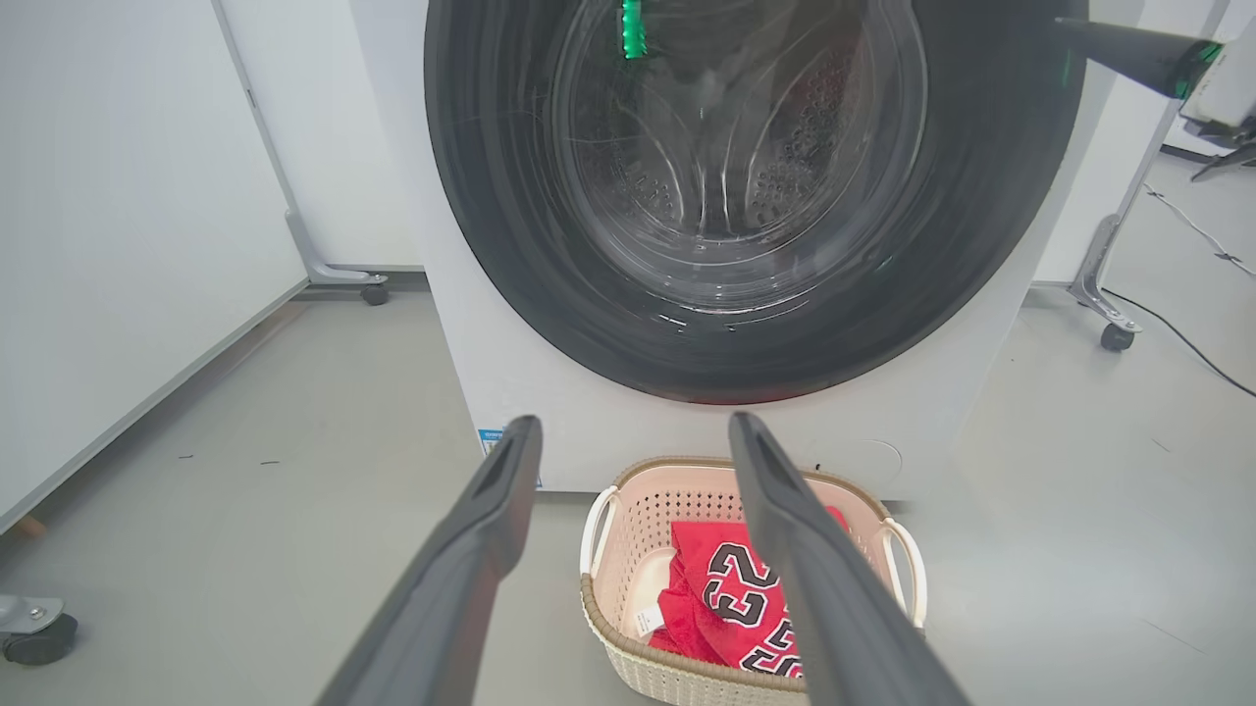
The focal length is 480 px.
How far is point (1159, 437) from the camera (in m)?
0.745
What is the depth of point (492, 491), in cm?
8.2
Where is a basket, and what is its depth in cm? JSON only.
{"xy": [629, 549], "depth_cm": 55.0}
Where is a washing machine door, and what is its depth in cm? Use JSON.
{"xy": [980, 196], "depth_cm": 35.2}
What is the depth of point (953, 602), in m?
0.538
